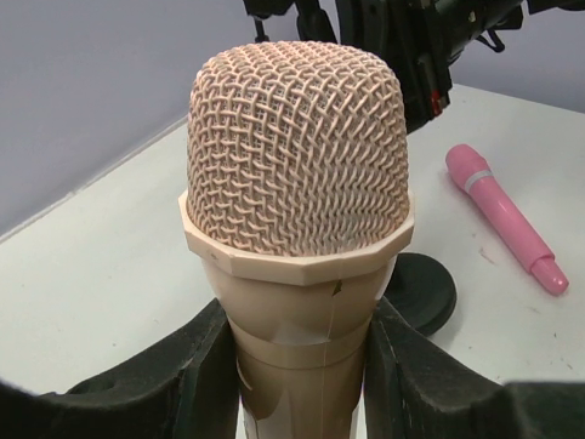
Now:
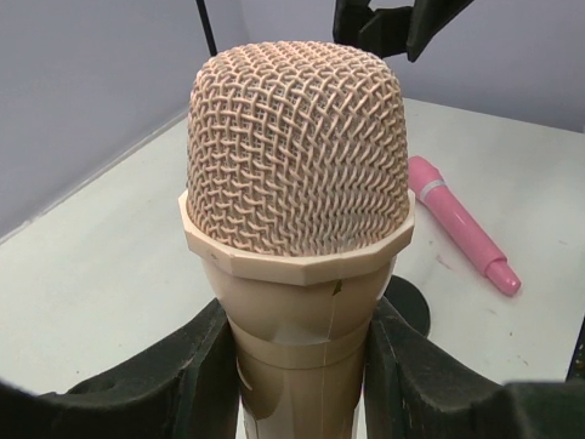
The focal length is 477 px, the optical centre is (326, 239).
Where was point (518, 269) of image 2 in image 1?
[566, 268]
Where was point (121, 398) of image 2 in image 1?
on the gripper
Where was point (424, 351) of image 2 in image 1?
on the gripper
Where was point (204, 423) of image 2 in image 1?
on the gripper
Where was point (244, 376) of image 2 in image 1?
on the gripper
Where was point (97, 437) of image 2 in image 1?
on the gripper
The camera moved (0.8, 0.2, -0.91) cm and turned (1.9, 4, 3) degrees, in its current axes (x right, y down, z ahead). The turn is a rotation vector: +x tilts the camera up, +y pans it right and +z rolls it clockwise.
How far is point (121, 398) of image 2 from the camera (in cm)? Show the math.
Same point in image 1: it moves with the camera, so can't triangulate
Estimated depth ≈ 6.6 cm
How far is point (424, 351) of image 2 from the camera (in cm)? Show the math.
Same point in image 1: it moves with the camera, so can't triangulate
Estimated depth ≈ 9.4 cm
